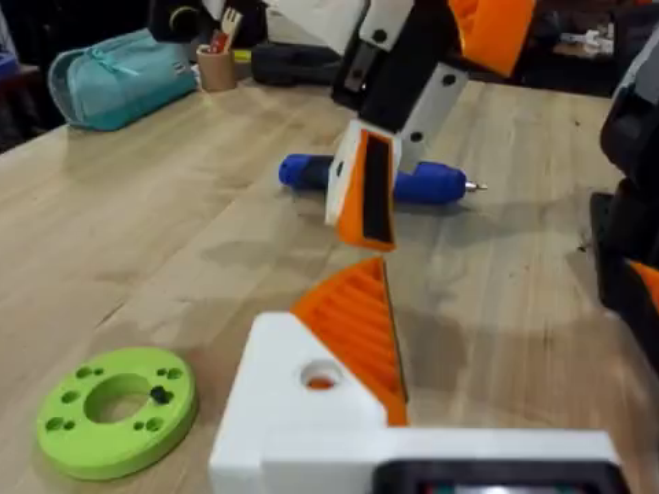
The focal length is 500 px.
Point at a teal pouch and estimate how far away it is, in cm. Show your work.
Location: (121, 74)
Endpoints: (54, 101), (188, 61)
Apparent size = sqrt((188 - 54)^2 + (101 - 61)^2) = 140 px
Real size: about 20.7 cm
Distance from the camera = focal length * real size / apparent size = 500 * 20.7 / 140 = 73.9 cm
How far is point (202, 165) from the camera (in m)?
0.60
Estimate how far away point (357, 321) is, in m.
0.13
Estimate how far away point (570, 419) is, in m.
0.34
